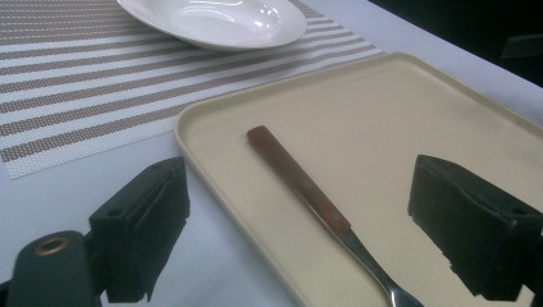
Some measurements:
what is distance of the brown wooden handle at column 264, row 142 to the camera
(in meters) 0.21 m
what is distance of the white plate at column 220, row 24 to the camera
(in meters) 0.34 m
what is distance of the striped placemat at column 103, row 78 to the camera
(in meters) 0.23 m
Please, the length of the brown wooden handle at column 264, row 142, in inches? 4 in
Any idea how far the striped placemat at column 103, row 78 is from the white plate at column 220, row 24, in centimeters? 16 cm
